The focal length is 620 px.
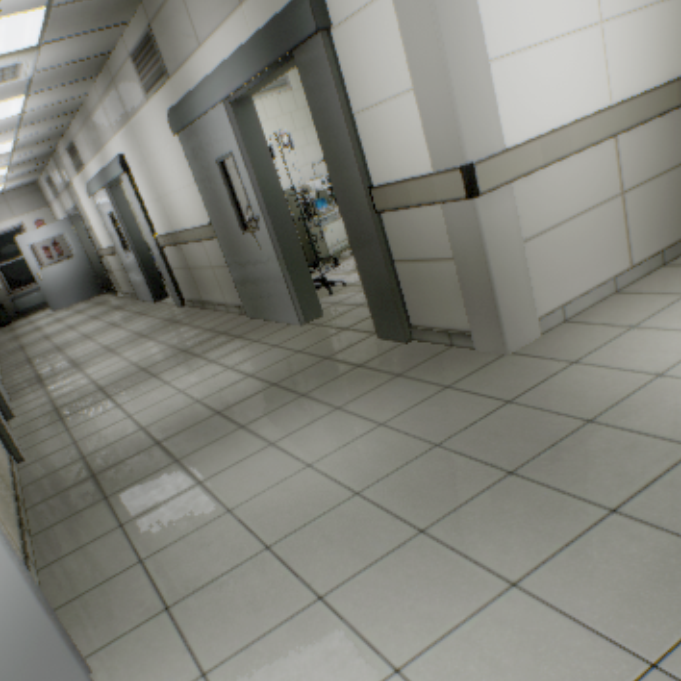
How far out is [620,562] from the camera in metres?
1.97

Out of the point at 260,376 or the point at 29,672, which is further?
the point at 260,376

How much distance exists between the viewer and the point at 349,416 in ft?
12.4

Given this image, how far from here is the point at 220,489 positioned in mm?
3348

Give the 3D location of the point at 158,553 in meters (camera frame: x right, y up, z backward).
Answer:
(-0.90, -1.06, -2.89)

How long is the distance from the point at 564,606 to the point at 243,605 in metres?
1.20

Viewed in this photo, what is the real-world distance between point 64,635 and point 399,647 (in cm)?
118

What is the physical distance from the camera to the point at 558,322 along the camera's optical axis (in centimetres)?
412

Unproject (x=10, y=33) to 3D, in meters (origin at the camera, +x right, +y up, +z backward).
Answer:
(-3.01, 2.72, -5.87)

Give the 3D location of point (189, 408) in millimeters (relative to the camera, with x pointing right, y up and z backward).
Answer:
(-1232, -577, -4900)

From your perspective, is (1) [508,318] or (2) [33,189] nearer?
(1) [508,318]

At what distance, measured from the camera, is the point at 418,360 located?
4315 mm

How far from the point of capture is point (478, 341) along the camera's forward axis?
410 cm

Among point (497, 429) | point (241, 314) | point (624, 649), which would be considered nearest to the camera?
point (624, 649)

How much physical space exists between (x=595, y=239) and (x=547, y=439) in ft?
6.27

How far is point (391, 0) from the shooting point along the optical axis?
12.0 ft

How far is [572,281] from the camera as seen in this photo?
4171 millimetres

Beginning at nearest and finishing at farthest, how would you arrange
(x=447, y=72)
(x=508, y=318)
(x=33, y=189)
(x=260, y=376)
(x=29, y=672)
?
(x=29, y=672) < (x=447, y=72) < (x=508, y=318) < (x=260, y=376) < (x=33, y=189)

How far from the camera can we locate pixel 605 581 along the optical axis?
1909 mm

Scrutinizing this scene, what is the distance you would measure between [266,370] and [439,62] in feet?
8.82

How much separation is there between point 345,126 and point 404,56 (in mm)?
693

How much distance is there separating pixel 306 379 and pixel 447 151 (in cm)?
187

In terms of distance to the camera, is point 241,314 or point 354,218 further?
point 241,314
